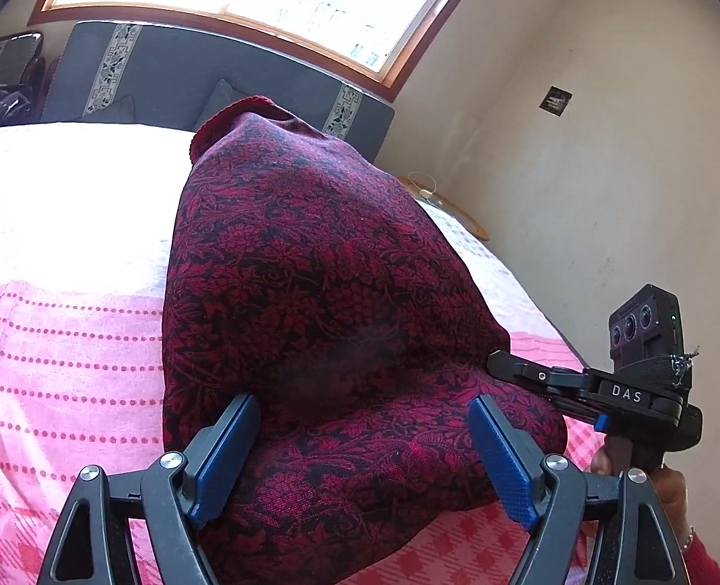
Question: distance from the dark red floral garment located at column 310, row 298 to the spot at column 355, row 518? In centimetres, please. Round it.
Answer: 9 cm

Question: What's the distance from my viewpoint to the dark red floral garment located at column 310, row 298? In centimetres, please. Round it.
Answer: 13 cm

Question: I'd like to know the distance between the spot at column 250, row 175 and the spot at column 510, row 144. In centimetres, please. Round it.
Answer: 199 cm

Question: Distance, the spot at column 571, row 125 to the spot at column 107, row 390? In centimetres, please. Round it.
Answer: 206 cm

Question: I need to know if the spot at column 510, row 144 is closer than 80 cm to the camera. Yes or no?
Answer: No

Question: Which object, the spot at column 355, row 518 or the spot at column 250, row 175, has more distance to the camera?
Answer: The spot at column 250, row 175

